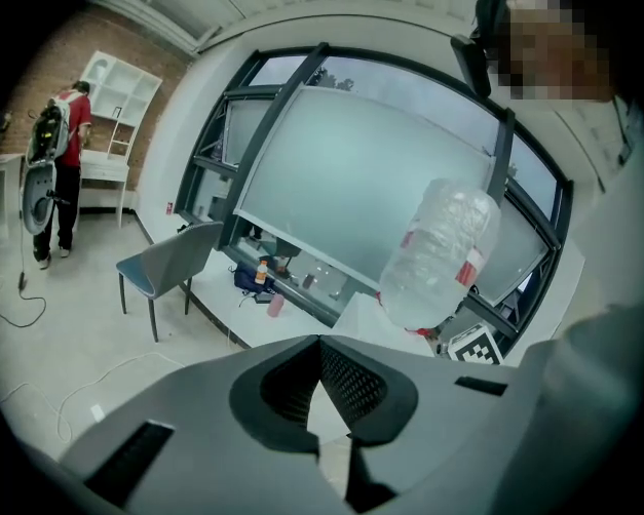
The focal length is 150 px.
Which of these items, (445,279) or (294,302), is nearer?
(445,279)

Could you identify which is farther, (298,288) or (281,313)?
(298,288)

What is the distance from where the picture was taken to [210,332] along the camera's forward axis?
3.048 feet

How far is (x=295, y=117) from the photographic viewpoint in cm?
100.3

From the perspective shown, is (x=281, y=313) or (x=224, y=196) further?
(x=224, y=196)

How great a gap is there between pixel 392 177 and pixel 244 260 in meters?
1.316

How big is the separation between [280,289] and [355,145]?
46.74 inches

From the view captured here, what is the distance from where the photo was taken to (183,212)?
1.474 m

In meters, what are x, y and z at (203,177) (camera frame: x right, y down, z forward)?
(-1.429, -0.970, 1.496)

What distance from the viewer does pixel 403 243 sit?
45.3 cm

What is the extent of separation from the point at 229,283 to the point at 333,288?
778 millimetres

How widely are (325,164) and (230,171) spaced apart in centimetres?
83.8

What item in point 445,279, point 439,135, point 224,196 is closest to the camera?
point 445,279

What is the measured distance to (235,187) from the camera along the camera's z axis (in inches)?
43.53

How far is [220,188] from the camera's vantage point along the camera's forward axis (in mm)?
1441

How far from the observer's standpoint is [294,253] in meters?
1.280

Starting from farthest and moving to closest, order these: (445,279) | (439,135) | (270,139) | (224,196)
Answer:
(224,196), (270,139), (439,135), (445,279)

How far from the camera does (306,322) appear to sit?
1006 millimetres

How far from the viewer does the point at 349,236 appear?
1031mm

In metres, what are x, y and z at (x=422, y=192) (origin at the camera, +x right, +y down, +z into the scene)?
(0.645, -0.420, 0.854)

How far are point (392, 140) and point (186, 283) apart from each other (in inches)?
76.17

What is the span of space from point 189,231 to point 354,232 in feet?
2.969

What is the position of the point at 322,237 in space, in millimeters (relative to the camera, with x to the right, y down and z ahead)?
(0, -142, 1085)
